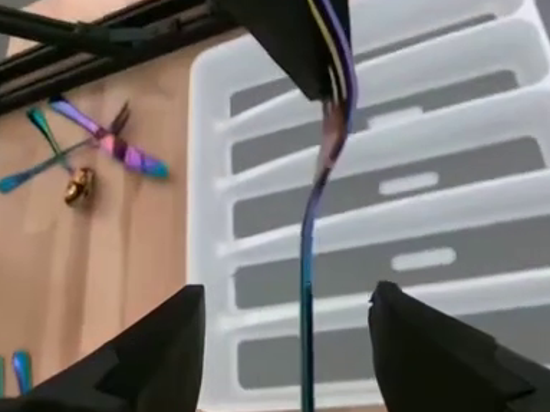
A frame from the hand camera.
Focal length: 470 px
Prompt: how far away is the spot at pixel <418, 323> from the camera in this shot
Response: 3.3 inches

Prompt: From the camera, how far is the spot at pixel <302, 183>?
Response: 15.2 inches

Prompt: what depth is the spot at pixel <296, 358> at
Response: 13.2 inches

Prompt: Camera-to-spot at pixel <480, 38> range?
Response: 13.4 inches

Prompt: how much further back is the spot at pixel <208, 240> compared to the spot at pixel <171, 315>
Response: 11.0 inches

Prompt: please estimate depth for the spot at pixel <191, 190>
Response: 14.4 inches

